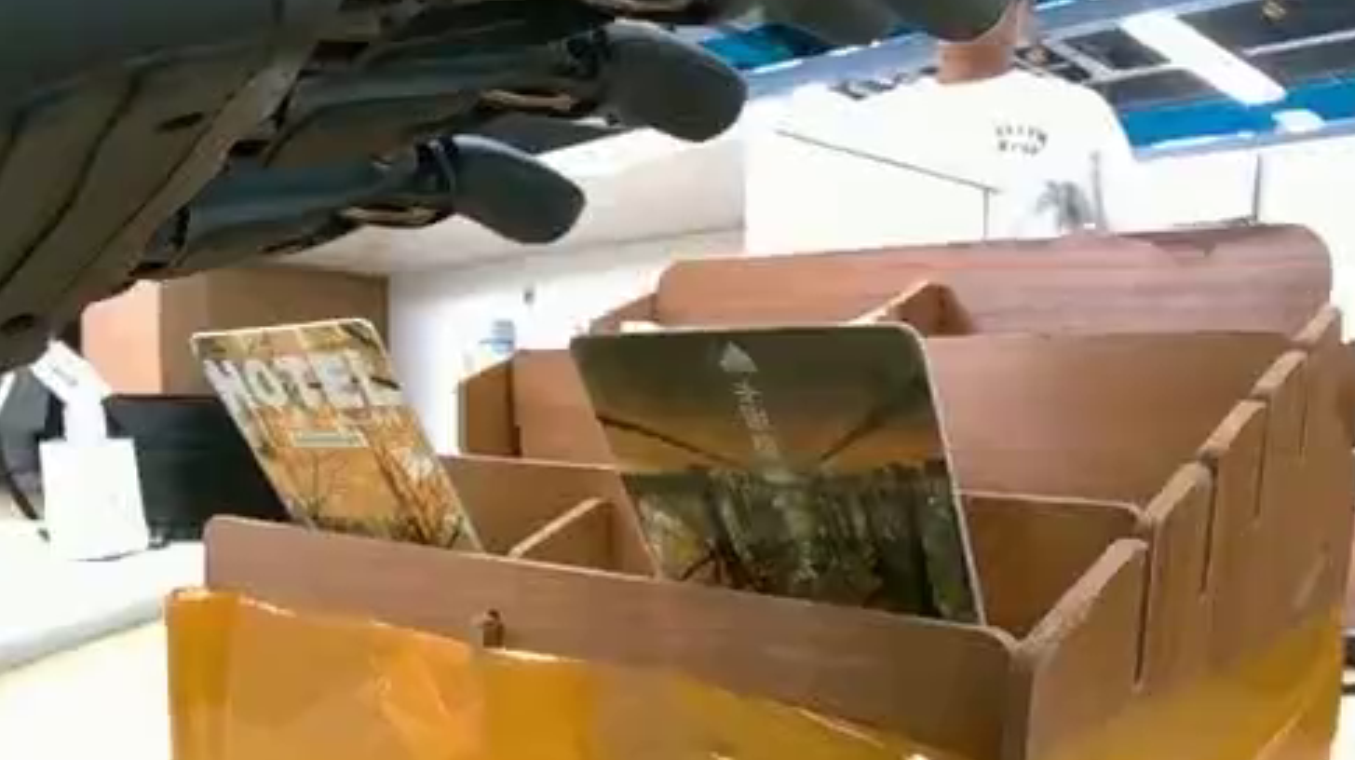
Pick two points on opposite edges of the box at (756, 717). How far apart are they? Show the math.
Actual size ≈ 23.9 cm
Opposite edges: (178, 750), (1338, 684)
Size in pixels = sqrt((1338 - 178)^2 + (750 - 684)^2) = 1162 px
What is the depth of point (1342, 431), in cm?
22.1
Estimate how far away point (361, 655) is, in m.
0.217
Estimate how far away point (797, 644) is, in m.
0.159
